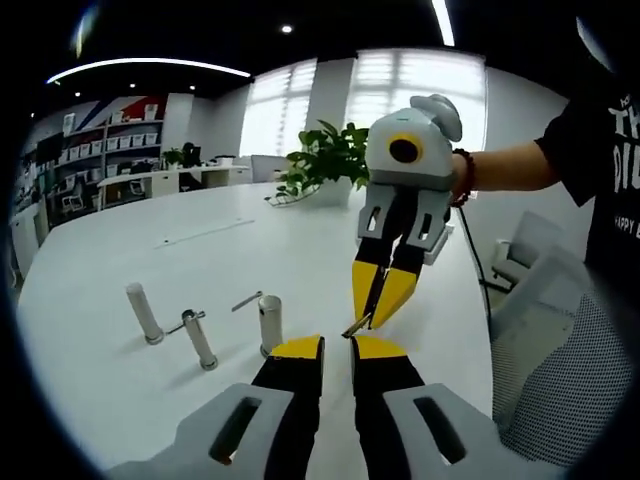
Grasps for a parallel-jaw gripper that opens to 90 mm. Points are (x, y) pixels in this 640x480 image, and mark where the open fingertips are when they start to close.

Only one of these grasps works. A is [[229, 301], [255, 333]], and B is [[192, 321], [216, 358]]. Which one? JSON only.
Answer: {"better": "B", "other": "misses"}

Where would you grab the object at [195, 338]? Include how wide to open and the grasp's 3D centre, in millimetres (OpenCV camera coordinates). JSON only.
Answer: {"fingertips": [[176, 342], [225, 330]], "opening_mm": 48, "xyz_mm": [-113, 80, 142]}

